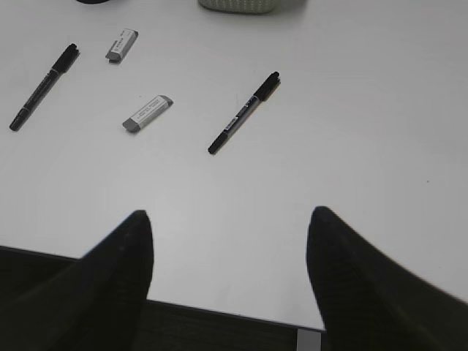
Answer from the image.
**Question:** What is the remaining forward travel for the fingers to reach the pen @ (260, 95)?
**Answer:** That'd be 12.5 in.

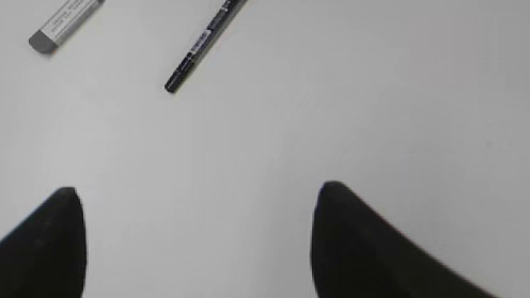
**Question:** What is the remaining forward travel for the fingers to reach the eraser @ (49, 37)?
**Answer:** That'd be 10.5 in.

